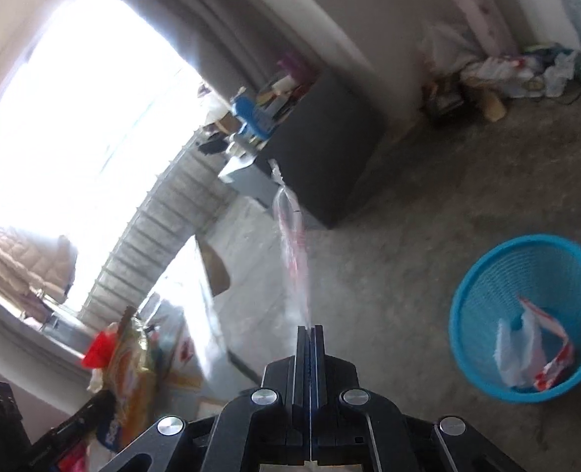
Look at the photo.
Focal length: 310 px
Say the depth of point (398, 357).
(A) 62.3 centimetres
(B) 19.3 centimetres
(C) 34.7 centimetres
(A) 62.3 centimetres
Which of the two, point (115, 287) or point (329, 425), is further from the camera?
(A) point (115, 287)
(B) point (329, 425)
(A) point (115, 287)
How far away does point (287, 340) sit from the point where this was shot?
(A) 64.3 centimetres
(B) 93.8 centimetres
(B) 93.8 centimetres
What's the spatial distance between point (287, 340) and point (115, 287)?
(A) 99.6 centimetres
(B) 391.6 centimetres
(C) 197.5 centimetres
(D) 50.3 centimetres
(C) 197.5 centimetres
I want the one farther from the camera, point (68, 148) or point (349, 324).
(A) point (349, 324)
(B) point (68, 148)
(B) point (68, 148)
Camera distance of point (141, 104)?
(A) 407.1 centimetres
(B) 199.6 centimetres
(B) 199.6 centimetres
